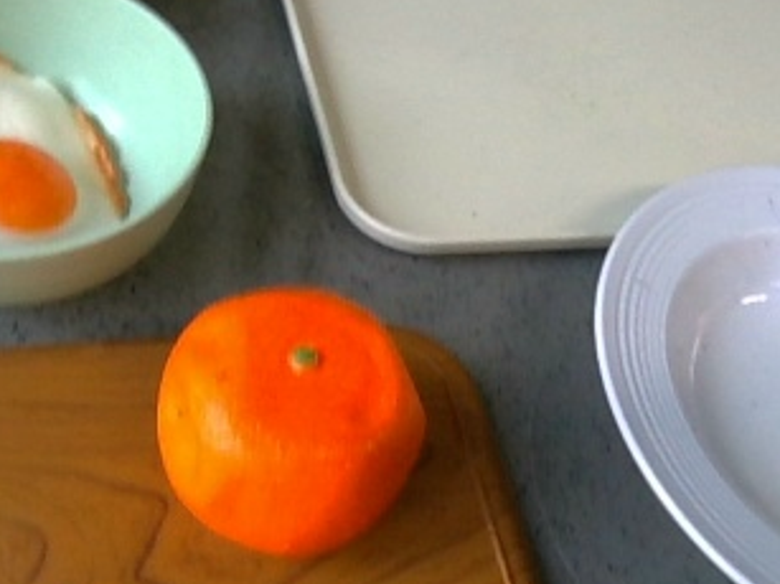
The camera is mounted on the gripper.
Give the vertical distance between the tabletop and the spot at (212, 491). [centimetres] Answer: Relative to the tabletop, the height of the spot at (212, 491) is 4.7 cm.
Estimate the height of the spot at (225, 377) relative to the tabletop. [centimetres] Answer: The spot at (225, 377) is 6.5 cm above the tabletop.
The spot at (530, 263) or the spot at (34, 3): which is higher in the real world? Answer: The one that's higher is the spot at (34, 3).
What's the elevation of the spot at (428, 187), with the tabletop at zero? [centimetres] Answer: Measured up from the tabletop, the spot at (428, 187) is at 0.0 cm.
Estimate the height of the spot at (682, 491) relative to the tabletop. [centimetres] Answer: Measured up from the tabletop, the spot at (682, 491) is at 2.9 cm.
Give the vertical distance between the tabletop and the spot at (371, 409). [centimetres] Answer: Measured up from the tabletop, the spot at (371, 409) is at 6.4 cm.
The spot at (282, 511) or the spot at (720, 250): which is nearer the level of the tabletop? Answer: The one that's lower is the spot at (720, 250).
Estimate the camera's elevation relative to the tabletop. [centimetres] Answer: The camera is 27.4 cm above the tabletop.
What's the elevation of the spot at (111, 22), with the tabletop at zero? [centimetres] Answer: The spot at (111, 22) is 4.7 cm above the tabletop.
